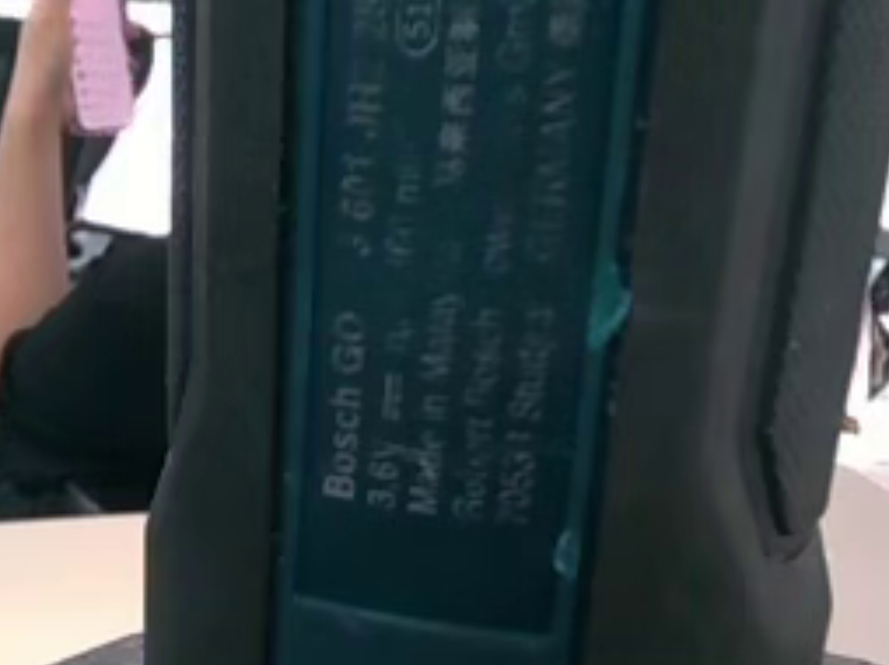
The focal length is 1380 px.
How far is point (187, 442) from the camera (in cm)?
6.5
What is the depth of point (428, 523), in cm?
6.1
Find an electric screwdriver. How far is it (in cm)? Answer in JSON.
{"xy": [544, 75], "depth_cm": 5.6}
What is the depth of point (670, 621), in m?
0.061
